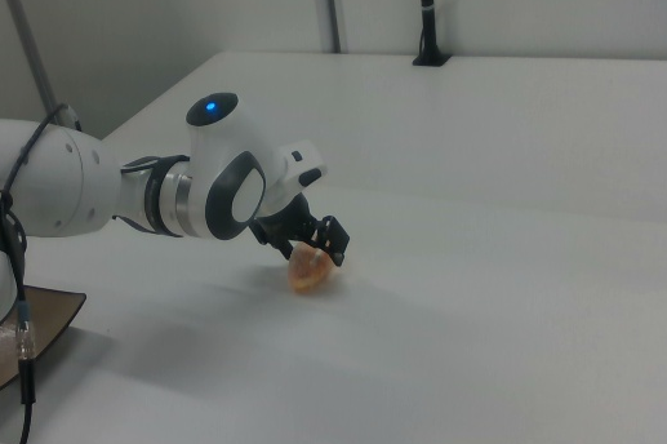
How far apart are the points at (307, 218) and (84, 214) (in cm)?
42.9
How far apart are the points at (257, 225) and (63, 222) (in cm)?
46.5
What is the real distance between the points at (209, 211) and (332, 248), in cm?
27.5
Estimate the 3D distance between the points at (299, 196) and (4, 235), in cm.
52.5
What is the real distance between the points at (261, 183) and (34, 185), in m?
0.343
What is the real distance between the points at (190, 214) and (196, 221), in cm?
1.1
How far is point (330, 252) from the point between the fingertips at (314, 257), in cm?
6.9
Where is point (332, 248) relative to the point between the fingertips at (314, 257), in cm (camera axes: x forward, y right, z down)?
-6.7, 2.2, -1.6
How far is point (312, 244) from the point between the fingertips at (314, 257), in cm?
7.8
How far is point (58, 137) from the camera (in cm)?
73.0
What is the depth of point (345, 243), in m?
1.129
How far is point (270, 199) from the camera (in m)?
1.034
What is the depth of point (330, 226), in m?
1.100
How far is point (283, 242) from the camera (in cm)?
120.6
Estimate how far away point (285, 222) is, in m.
1.081
